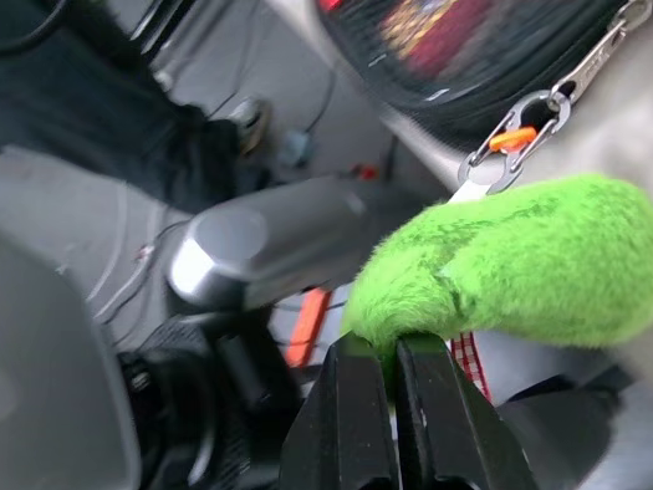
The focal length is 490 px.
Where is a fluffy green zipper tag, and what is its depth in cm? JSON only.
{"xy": [526, 261], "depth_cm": 8.0}
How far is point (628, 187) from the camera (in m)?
0.082
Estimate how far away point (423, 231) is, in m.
0.090
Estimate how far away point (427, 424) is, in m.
0.067
